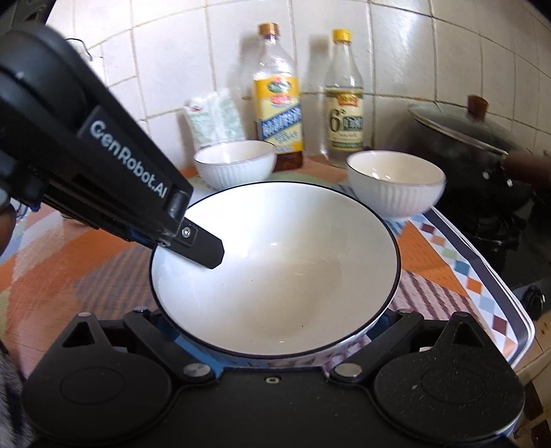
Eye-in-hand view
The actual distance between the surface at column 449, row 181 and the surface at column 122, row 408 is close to 409 millimeters.
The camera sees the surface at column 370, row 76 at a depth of 401 millimeters.
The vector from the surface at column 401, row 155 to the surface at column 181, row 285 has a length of 316 millimeters.
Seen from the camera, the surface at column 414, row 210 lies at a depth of 239 millimeters.
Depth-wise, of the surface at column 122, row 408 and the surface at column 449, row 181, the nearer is the surface at column 122, row 408.
